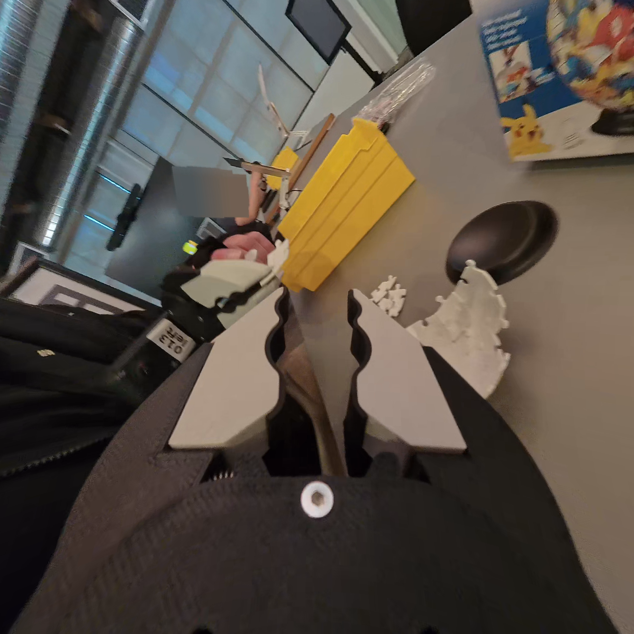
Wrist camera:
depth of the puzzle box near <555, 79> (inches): 7
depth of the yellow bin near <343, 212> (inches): 17
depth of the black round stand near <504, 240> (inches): 9
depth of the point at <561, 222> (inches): 8
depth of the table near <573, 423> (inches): 6
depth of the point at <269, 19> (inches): 150
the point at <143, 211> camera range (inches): 127
